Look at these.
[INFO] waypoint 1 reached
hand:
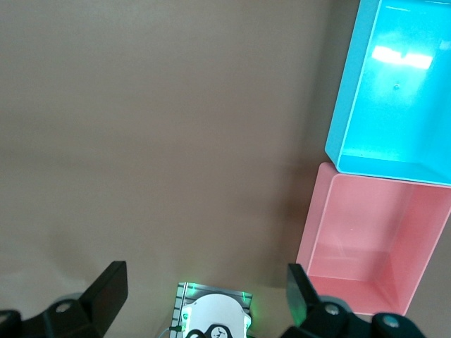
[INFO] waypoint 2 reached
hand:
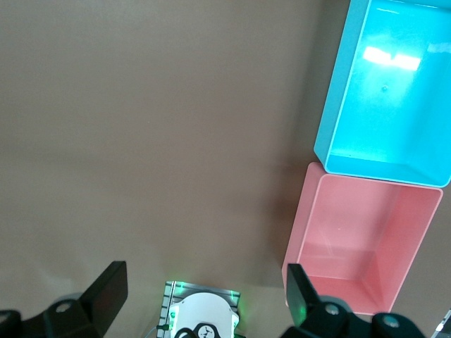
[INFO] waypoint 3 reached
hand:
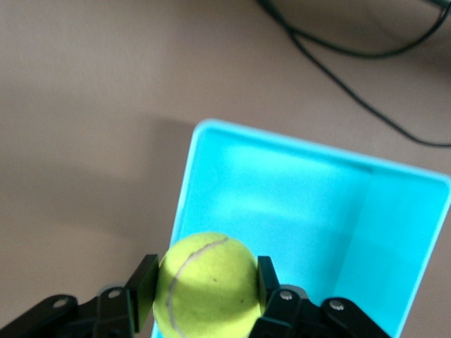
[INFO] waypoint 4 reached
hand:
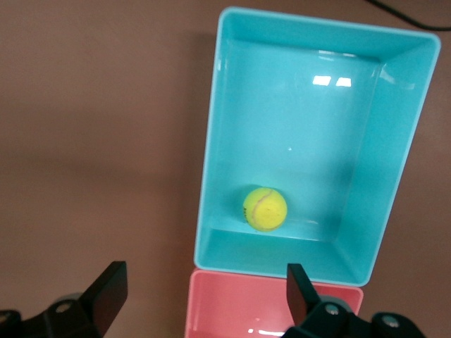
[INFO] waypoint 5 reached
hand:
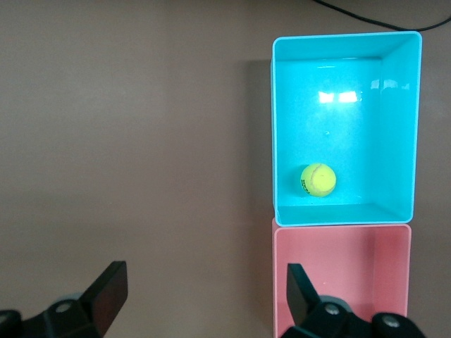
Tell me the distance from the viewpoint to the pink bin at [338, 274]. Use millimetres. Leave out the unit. 595
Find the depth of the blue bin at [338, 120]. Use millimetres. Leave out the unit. 558
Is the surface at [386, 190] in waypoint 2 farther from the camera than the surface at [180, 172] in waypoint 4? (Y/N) Y
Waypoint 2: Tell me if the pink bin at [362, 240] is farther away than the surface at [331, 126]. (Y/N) Y
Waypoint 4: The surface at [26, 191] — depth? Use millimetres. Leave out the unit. 449
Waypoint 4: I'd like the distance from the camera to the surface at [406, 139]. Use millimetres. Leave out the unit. 323
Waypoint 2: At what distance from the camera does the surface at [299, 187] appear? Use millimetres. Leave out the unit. 613
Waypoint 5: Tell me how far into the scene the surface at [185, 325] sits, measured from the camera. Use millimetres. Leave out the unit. 621
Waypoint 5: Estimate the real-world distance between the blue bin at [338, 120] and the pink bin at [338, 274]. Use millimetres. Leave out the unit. 336
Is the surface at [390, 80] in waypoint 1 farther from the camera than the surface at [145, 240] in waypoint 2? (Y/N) N
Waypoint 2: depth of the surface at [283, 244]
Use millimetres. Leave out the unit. 663
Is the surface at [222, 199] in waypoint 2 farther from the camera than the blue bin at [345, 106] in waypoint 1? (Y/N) Y
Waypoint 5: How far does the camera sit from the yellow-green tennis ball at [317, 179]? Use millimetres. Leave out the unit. 510
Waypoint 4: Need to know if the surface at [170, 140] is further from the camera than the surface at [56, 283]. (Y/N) N
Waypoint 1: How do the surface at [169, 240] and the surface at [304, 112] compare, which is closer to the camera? surface at [304, 112]
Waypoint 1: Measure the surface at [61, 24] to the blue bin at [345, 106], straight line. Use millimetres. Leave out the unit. 550
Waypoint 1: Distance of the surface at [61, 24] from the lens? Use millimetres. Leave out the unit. 508
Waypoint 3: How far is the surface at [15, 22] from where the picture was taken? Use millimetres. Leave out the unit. 266
